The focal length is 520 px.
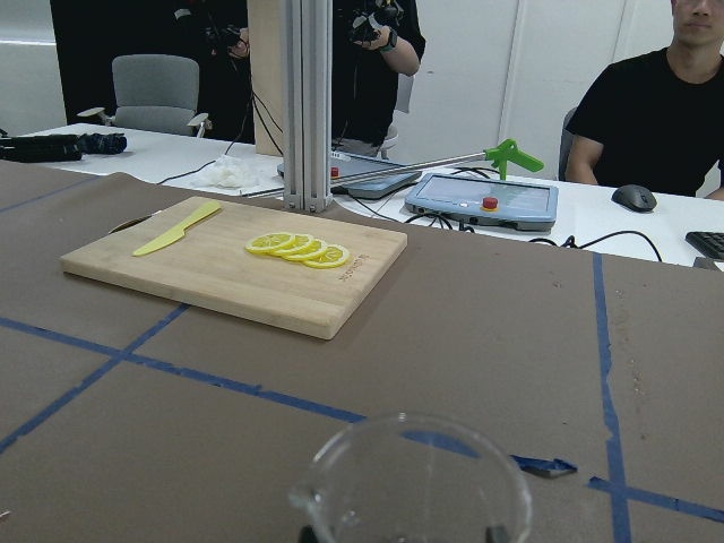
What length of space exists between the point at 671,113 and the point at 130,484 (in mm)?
1618

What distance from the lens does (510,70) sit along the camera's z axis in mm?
2351

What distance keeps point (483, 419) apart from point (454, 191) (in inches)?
30.60

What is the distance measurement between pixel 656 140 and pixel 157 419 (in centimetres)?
155.6

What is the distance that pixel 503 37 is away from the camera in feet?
7.582

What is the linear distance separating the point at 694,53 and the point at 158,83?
2.294m

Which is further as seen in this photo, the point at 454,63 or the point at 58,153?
the point at 454,63

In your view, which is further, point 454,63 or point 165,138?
point 454,63

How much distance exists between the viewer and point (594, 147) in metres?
1.552

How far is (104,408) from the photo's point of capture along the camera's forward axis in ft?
1.285

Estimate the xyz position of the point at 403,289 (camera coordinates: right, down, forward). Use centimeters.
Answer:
(4.4, 2.1, 57.5)

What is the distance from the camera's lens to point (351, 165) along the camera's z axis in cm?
126.4

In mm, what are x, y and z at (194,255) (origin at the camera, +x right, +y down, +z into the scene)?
(-192, -17, 593)

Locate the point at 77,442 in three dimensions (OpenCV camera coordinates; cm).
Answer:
(-19.8, 12.0, 36.1)

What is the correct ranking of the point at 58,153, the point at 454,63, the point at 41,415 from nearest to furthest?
the point at 41,415, the point at 58,153, the point at 454,63

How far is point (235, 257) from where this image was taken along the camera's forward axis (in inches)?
23.23

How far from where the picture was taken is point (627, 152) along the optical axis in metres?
1.522

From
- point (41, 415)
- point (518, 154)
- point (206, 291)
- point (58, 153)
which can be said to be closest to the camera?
point (41, 415)

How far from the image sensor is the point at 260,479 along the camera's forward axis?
339 millimetres

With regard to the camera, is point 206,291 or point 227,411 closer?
point 227,411

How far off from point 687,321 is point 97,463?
543 mm

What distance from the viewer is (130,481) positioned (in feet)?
1.094

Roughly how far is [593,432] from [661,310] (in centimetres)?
23.1
